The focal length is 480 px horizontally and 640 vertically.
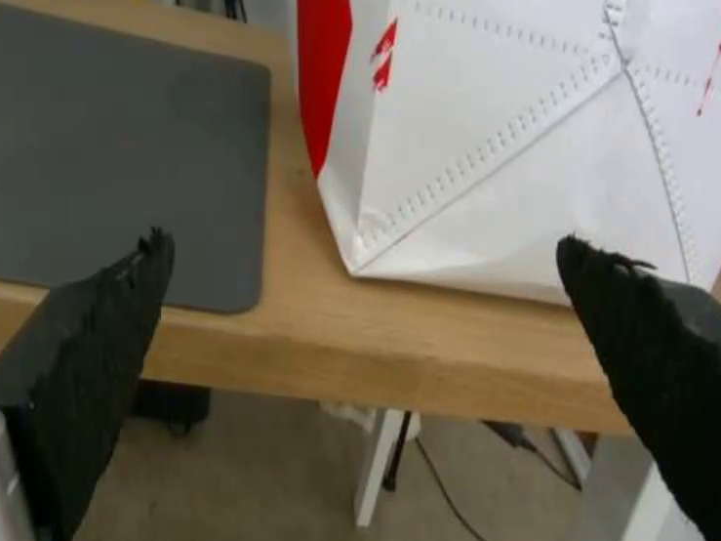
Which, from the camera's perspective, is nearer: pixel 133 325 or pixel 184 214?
pixel 133 325

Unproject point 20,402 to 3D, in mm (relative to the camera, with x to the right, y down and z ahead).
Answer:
(-52, 15, 69)

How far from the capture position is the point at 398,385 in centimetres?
19.6

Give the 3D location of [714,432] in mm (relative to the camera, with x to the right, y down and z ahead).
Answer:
(61, 21, 86)

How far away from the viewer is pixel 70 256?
0.188 meters

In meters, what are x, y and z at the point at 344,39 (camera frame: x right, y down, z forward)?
(-0.008, -0.080, 0.216)

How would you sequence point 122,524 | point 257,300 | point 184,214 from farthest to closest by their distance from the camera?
1. point 122,524
2. point 184,214
3. point 257,300

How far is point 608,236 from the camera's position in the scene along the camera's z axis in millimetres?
231

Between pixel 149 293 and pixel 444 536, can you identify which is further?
pixel 444 536

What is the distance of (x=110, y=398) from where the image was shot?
0.092 meters

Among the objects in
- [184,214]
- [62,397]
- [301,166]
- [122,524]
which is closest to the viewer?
[62,397]

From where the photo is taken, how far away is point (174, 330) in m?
0.174

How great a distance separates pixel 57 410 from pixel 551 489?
1.468 m

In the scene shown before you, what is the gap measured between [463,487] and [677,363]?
1249 mm

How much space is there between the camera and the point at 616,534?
388mm

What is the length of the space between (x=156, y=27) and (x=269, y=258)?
1.420 ft

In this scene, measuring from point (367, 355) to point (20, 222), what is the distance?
0.157m

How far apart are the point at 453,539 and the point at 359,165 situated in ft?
3.543

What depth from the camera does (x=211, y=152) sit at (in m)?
0.303

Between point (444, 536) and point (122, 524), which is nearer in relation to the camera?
point (122, 524)

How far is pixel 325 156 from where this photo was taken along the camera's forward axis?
0.237 metres

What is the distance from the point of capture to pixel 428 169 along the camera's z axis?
21.5 centimetres

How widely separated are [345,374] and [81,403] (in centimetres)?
11.8
